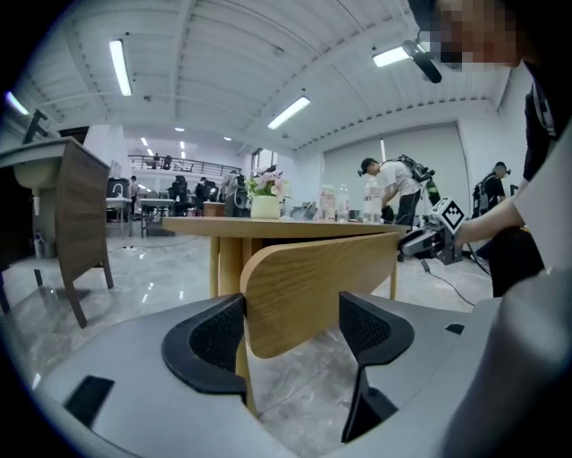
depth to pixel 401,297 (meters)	0.7
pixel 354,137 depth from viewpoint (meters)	2.8
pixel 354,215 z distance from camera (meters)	3.2
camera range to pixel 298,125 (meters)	3.0
